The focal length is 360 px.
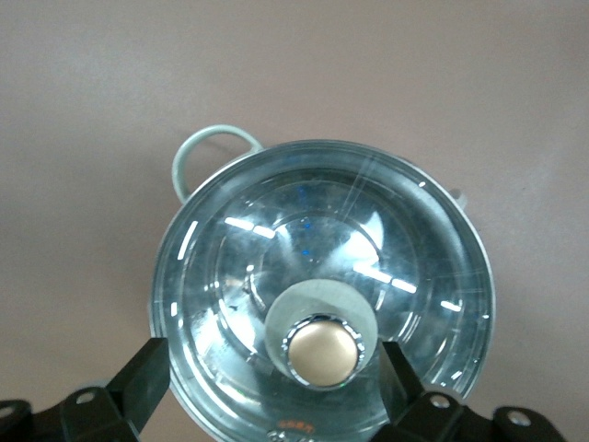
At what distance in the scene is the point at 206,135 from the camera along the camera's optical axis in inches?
10.00

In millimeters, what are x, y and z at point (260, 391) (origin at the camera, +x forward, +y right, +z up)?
(283, -29, -133)

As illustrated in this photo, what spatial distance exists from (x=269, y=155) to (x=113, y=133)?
9.03 inches

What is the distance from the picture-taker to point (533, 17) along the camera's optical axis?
13.88 inches

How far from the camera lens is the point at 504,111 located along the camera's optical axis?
0.362m

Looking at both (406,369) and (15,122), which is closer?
(406,369)

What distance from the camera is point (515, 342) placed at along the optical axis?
38.7 centimetres

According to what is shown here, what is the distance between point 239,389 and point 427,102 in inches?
12.67

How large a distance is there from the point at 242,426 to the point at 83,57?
38.6 cm

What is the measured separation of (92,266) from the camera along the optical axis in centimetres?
39.0

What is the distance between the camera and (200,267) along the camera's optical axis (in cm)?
27.4

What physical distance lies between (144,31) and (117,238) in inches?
8.60

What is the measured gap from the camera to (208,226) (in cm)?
25.8

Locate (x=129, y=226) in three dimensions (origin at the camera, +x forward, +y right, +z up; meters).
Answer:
(0.384, -0.182, -0.002)

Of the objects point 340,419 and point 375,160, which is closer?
point 375,160

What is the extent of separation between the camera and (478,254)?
24.6cm

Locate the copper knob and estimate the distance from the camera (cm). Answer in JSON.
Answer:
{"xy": [322, 352], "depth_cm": 19.0}

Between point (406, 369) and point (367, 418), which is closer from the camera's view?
point (406, 369)
